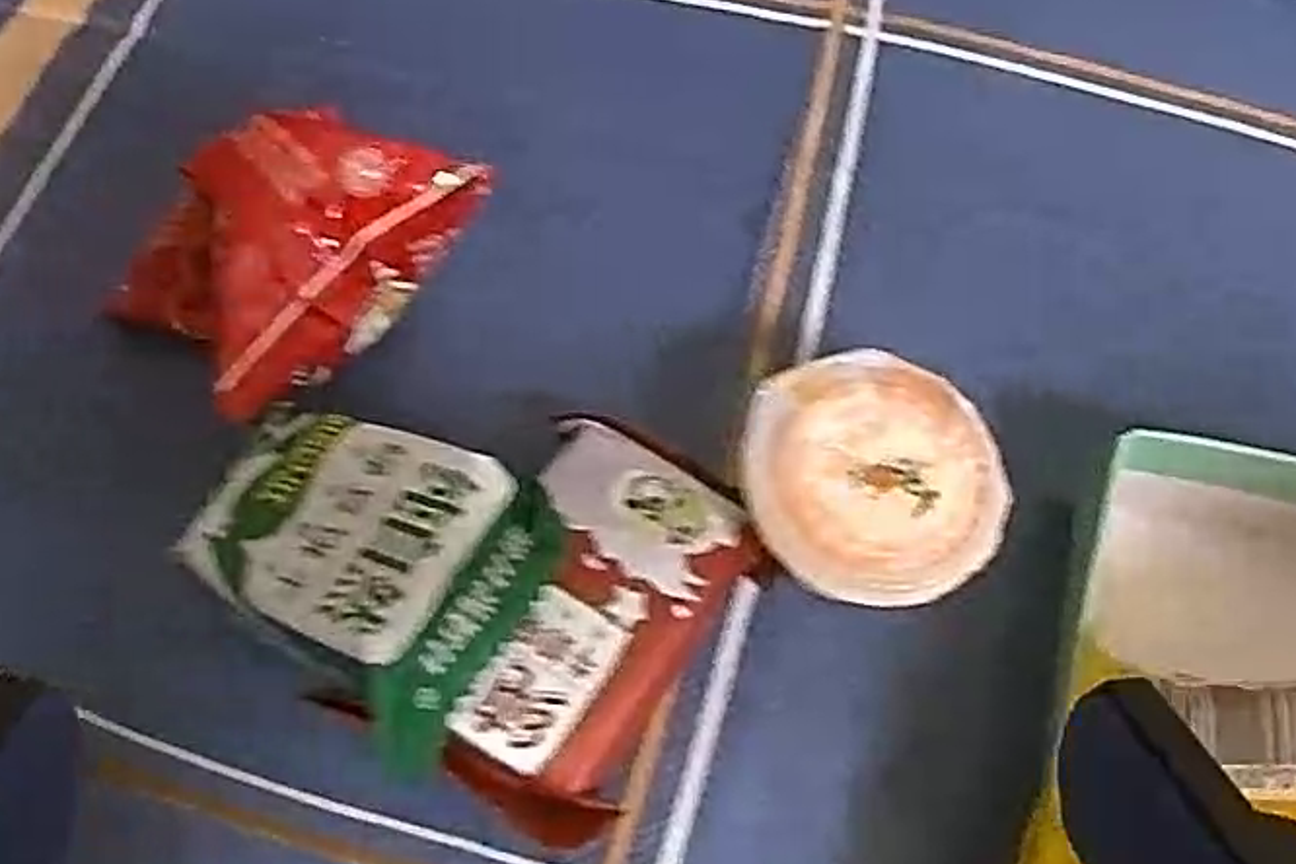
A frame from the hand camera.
<question>An arrow in the image starts at the green-and-white packet seen at (362, 559) and ends at the round jelly cup seen at (876, 477). Ignoring vertical movement, which way does it point, left or right?</question>
<answer>right</answer>
<question>If we keep only the pixel columns to the right of the round jelly cup seen at (876, 477)'s center, is the green-and-white packet seen at (362, 559)'s center kept?</question>
<answer>no</answer>
<question>If each object's y is its pixel distance from the top edge of the image, which is nearer zero, the crumpled red packet seen at (298, 261) or the green-and-white packet seen at (362, 559)?</question>
<answer>the crumpled red packet</answer>
<question>Suppose the image is rotated 180 degrees. Which of the round jelly cup seen at (876, 477) or the crumpled red packet seen at (298, 261) would end up nearer the bottom edge?</question>
<answer>the crumpled red packet</answer>
